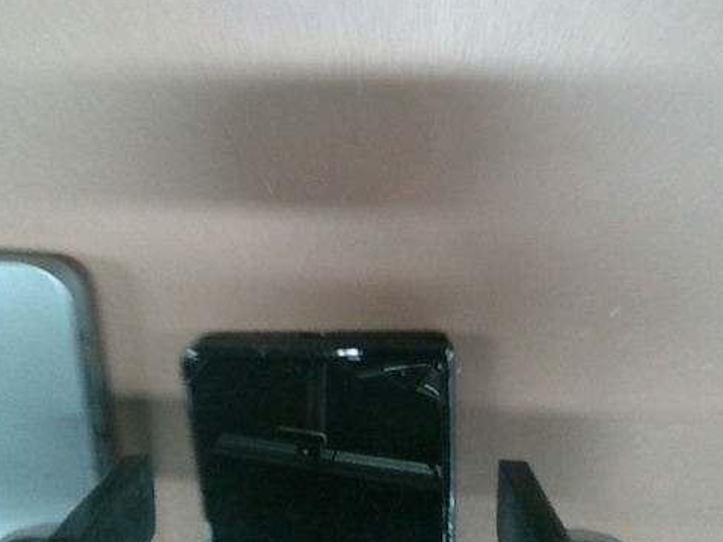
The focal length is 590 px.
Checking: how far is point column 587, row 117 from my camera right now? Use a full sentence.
The depth of point column 587, row 117 is 13.2 cm.
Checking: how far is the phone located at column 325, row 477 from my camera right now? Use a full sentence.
The depth of the phone located at column 325, row 477 is 15.3 cm.
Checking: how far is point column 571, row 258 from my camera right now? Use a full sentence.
The depth of point column 571, row 258 is 14.3 cm.
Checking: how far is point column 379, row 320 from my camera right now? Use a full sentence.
The depth of point column 379, row 320 is 15.3 cm.
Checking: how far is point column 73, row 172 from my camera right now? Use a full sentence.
The depth of point column 73, row 172 is 14.8 cm.
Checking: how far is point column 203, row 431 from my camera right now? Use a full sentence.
The depth of point column 203, row 431 is 15.3 cm.
